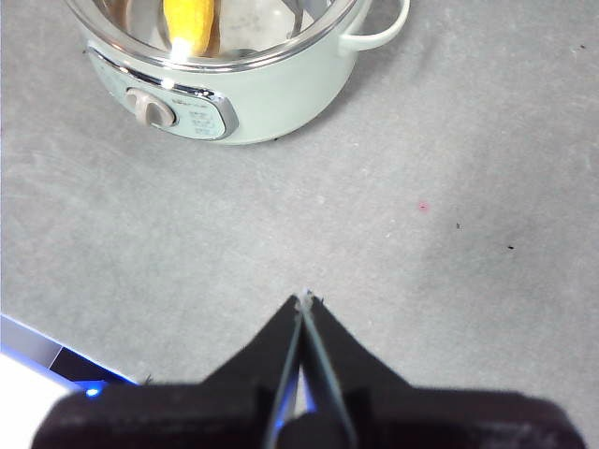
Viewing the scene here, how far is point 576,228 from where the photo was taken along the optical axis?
40.9cm

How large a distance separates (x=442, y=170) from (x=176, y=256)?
0.269 metres

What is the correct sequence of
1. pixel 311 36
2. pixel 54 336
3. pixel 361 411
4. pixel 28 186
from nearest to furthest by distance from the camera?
pixel 361 411
pixel 311 36
pixel 54 336
pixel 28 186

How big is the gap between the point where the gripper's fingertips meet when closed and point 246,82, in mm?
214

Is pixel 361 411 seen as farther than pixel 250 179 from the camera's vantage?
No

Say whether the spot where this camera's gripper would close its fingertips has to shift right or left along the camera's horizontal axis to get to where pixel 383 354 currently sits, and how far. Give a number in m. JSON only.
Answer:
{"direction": "right", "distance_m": 0.068}

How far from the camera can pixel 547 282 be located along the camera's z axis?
1.299 feet

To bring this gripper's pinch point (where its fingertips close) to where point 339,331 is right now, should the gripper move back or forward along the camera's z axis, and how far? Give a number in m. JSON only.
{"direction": "back", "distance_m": 0.031}

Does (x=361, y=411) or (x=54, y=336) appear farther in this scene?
(x=54, y=336)

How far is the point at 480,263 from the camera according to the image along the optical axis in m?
0.398

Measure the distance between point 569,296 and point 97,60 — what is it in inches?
17.68

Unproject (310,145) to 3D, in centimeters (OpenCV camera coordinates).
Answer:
(0.3, -7.8, 42.1)

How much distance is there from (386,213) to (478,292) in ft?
0.365

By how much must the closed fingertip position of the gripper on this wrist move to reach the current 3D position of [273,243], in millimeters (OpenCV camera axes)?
(-31, -7, 262)

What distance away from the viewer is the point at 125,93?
0.324 meters

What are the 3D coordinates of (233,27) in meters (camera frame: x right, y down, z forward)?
(-0.070, -0.186, 0.401)

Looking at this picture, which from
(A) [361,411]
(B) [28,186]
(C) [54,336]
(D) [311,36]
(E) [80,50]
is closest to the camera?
(A) [361,411]

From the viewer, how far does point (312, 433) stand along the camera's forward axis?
0.232ft

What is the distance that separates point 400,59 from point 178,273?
31.4 cm

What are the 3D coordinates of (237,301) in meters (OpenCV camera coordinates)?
(-0.063, 0.071, 0.382)

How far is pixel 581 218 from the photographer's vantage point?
0.412 metres

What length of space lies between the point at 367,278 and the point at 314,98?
0.169 metres

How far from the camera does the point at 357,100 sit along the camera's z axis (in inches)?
17.10

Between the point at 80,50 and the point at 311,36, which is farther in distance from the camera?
the point at 80,50

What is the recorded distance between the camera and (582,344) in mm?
384

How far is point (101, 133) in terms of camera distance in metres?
0.414

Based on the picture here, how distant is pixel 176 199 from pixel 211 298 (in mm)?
101
